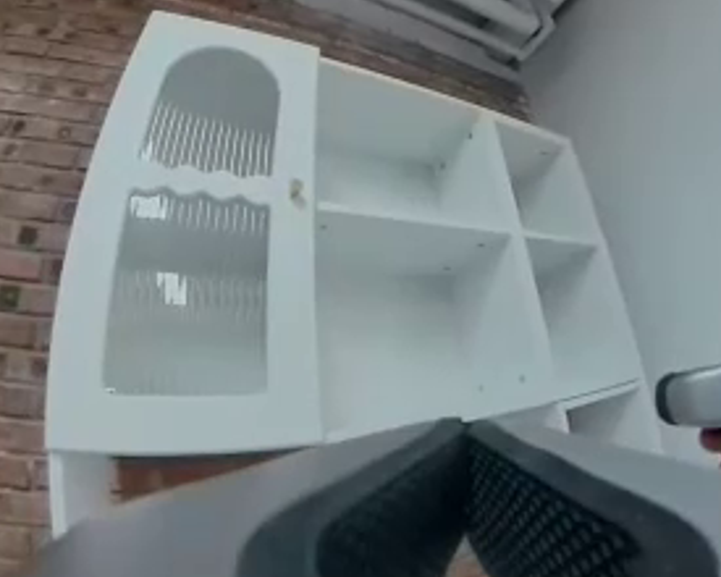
1. Report the depth value at the cabinet door at 187,255. Use mm. Digits only.
493
2. does point 662,48 sit closer to the lens than point 541,43 does
(Y/N)
Y
3. distance camera point 405,195
Use mm. Digits only.
959
